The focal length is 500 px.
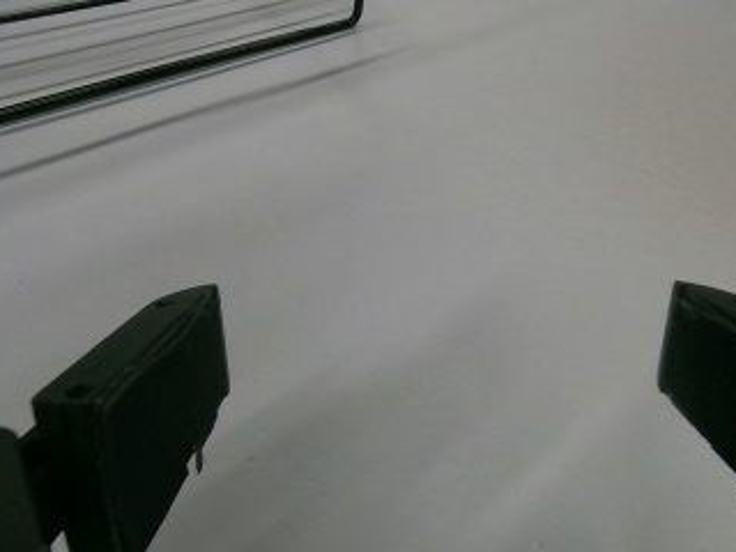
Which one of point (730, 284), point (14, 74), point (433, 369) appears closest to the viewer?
point (433, 369)

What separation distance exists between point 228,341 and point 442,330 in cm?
6.2

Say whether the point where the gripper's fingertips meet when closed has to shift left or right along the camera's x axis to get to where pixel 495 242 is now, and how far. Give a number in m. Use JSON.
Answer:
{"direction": "right", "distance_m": 0.029}

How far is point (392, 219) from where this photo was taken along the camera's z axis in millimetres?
172

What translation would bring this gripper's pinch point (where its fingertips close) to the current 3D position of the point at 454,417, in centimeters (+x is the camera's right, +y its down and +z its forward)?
(0.8, 3.1, 2.1)

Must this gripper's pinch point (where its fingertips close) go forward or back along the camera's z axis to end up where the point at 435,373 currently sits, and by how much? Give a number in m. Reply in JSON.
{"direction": "forward", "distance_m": 0.028}

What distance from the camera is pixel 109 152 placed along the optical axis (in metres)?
0.178

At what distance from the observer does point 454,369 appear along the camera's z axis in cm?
14.2

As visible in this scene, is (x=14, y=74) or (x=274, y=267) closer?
(x=274, y=267)

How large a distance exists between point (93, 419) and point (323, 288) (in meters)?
0.098

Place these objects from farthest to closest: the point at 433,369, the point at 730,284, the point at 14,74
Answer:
the point at 14,74, the point at 730,284, the point at 433,369

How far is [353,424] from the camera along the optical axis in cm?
13.1

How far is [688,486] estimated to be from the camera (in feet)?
0.420

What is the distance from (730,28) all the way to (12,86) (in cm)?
36.4

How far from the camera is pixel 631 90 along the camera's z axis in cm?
23.3

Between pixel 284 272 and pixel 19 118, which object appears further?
pixel 19 118

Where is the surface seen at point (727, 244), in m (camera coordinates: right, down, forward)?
(0.136, -0.012, 0.181)

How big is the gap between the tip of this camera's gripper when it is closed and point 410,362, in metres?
0.034

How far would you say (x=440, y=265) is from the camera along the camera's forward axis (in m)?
0.163

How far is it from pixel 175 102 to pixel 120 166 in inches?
1.50

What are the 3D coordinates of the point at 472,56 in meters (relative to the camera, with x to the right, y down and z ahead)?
(0.050, -0.105, 0.235)

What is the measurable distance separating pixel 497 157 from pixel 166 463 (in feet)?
0.541

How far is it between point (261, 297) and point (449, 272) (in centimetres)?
6.0

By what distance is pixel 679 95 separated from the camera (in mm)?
235

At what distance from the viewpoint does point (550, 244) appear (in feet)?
0.565

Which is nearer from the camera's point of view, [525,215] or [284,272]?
[284,272]

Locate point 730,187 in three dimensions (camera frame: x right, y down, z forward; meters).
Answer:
(0.151, -0.037, 0.200)
